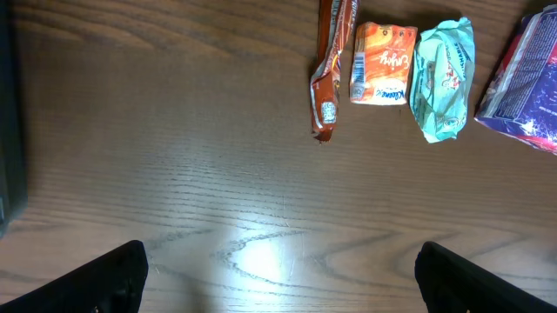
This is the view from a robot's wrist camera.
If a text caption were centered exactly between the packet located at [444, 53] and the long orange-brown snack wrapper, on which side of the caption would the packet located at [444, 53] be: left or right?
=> right
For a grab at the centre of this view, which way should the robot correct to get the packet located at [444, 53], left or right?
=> right
